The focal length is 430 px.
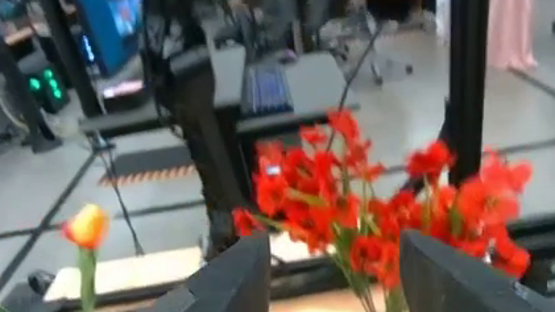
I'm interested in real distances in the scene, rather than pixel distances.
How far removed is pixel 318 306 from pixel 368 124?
8.802ft

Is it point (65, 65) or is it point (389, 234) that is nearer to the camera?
point (389, 234)

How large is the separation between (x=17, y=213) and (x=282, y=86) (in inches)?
97.91

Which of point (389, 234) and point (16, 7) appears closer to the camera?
point (389, 234)

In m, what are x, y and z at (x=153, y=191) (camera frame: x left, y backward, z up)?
(0.829, -2.906, -0.243)

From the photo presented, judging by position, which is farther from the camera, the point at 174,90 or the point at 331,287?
the point at 331,287

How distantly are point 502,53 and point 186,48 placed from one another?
3.79 metres

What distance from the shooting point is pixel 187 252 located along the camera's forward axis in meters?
0.85

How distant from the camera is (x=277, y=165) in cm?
41.6

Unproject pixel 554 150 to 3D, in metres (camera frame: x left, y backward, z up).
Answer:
(-1.644, -2.449, 0.032)

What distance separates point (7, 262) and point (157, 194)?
92.9 cm

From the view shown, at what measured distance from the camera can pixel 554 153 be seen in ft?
7.94

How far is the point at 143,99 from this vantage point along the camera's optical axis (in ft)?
4.16

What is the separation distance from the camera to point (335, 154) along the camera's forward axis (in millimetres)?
415

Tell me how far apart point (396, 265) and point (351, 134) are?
5.30 inches

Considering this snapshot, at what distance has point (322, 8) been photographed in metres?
0.29

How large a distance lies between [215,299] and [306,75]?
1.47 m

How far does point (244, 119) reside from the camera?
1218 millimetres

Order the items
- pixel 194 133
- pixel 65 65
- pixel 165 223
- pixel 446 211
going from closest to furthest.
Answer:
pixel 446 211 → pixel 194 133 → pixel 65 65 → pixel 165 223

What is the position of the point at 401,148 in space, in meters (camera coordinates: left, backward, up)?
(-0.832, -2.832, 0.051)

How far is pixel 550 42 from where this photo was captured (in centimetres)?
408.8

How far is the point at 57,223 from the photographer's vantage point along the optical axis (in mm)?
2785

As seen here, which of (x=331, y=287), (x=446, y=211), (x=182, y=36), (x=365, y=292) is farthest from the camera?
(x=331, y=287)
